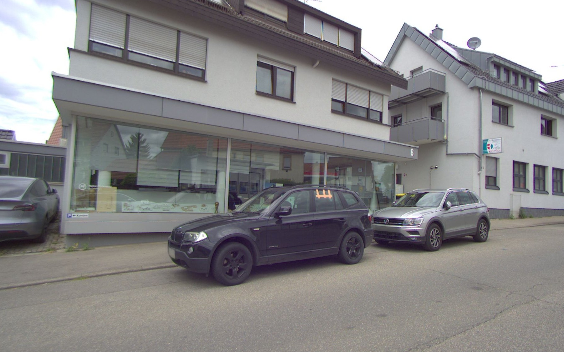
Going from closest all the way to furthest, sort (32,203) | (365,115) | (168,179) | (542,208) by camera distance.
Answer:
(32,203), (168,179), (365,115), (542,208)

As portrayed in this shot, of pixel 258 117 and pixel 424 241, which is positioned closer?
pixel 424 241

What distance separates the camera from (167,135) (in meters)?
9.40

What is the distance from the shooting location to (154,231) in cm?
895

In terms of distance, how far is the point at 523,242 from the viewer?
8782mm

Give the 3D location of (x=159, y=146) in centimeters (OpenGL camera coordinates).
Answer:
(-367, 86, -930)

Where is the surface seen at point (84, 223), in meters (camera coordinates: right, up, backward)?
(-4.98, -1.16, -7.81)

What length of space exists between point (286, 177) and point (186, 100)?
1235 cm

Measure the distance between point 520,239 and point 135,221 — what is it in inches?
444

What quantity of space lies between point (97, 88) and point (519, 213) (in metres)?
22.1

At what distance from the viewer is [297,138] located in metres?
10.3

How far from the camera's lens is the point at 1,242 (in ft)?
25.3

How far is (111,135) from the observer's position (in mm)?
8692

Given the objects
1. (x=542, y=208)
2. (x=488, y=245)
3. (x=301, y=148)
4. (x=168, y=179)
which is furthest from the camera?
(x=542, y=208)

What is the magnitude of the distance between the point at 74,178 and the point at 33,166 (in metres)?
4.71

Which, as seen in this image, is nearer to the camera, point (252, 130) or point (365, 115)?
point (252, 130)

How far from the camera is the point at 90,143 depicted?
27.5 ft

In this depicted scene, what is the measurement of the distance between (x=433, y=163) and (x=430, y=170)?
0.50 meters

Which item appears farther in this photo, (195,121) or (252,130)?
(252,130)

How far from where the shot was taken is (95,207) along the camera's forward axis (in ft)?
31.9

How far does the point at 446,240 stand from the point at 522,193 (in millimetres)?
14372

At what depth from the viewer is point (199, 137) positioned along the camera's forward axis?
994 cm

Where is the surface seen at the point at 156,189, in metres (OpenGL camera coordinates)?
(-4.02, -0.42, -9.92)
